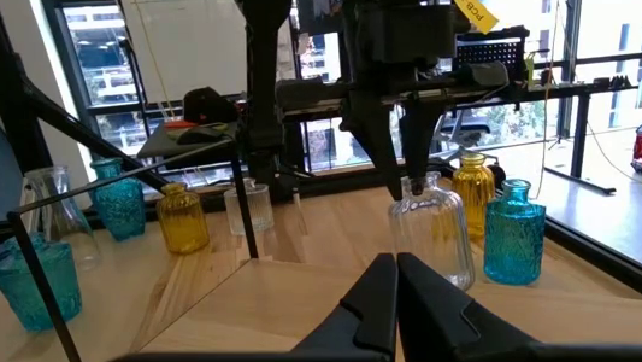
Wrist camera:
<question>Work out how far the gripper fingertips are from the amber vase @ (473, 176). Report lengths in millimetres. Tell me briefly.</question>
<answer>Estimated at 448 mm.</answer>
